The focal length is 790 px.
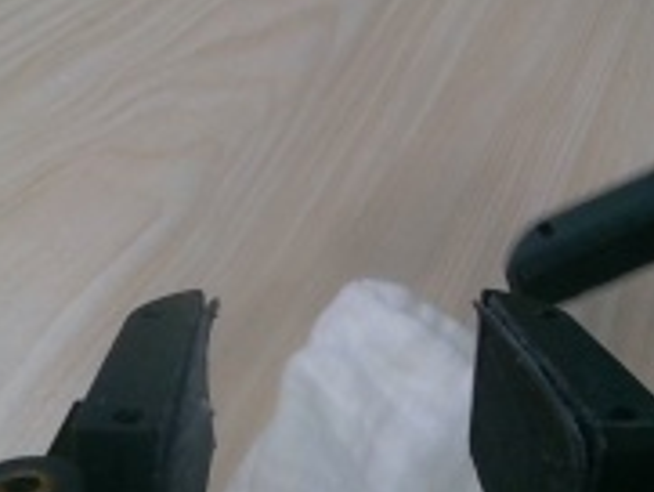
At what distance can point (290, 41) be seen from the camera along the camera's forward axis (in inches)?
10.75

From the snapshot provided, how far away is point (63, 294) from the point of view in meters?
0.177

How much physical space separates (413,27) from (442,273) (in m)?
0.122

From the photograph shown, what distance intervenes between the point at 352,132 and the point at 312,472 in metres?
0.119

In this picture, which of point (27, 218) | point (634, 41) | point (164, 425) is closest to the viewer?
point (164, 425)

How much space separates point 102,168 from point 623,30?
0.871 feet

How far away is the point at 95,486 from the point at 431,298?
159 millimetres

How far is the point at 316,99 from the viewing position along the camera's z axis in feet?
0.845

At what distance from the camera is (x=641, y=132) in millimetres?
319

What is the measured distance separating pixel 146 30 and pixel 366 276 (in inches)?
4.21

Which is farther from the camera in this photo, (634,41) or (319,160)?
(634,41)

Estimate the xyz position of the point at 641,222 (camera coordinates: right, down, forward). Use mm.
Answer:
(63, -4, 165)

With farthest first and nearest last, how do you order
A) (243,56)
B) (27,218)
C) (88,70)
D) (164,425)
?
1. (243,56)
2. (88,70)
3. (27,218)
4. (164,425)

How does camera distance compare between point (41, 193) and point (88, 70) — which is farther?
point (88, 70)

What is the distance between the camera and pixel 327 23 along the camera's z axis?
288 millimetres

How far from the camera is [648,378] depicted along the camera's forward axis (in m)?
0.231

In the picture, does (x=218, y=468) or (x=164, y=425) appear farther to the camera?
(x=218, y=468)

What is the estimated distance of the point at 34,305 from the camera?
172 mm

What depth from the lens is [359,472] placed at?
17.6 cm

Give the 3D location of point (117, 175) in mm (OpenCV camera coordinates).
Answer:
(-56, -19, 206)

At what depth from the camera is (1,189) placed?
0.189 metres

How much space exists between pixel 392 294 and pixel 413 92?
94 millimetres

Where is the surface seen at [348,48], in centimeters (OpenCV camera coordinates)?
(0.7, -6.9, 28.2)
